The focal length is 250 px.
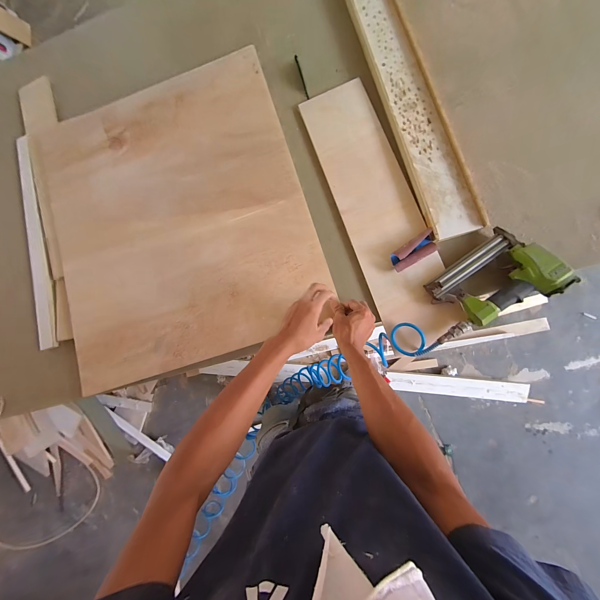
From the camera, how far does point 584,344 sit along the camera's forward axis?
3.769 feet

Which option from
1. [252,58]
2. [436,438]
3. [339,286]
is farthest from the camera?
[436,438]

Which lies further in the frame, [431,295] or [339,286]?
[339,286]

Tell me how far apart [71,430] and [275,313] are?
5.063ft

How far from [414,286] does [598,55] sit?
683 mm

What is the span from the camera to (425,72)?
617 mm

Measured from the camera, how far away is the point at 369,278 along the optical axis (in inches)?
23.51

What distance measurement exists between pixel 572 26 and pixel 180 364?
4.213ft

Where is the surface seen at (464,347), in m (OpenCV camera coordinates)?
(0.794, 0.231, 1.228)

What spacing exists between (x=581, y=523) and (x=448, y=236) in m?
1.408

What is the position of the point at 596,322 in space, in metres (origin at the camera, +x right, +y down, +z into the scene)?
(1.337, 0.103, 1.145)

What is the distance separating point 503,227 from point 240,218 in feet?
2.010

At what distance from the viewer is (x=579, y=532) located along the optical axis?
3.358 feet

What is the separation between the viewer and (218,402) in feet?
1.250

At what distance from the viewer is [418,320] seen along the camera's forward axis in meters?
0.559

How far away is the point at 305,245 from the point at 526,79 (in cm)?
64.6

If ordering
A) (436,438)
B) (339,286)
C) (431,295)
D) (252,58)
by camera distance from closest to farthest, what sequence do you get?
(431,295), (339,286), (252,58), (436,438)

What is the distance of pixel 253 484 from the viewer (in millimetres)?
385

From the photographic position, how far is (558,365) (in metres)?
1.160

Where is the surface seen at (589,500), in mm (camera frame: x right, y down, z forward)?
(1194, 828, 1048)

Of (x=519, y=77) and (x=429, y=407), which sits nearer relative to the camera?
(x=519, y=77)

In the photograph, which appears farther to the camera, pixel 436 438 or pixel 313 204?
pixel 436 438

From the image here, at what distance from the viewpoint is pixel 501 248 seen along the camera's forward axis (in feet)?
1.751
